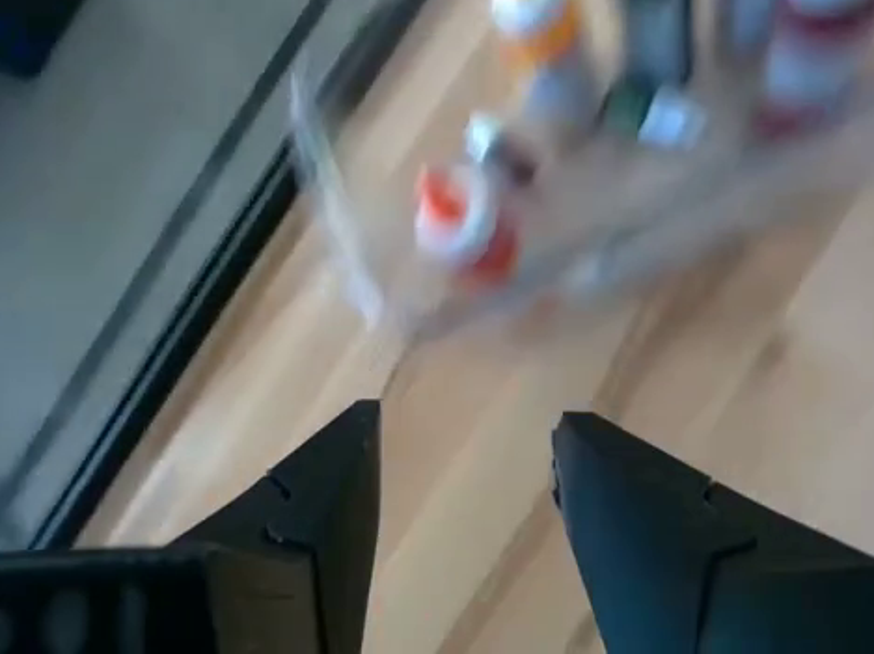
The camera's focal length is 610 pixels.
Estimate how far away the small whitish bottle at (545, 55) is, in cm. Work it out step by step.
Real size ≈ 3.3 cm
Edge pixels: (513, 63), (588, 46)
Size in the image = √((588 - 513)² + (63 - 46)²) = 77 px
Distance from the camera = focal length · real size / size in the image = 610 · 3.3 / 77 = 26.1 cm
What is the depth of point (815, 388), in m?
0.250
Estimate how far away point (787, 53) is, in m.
0.228
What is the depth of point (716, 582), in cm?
5.9
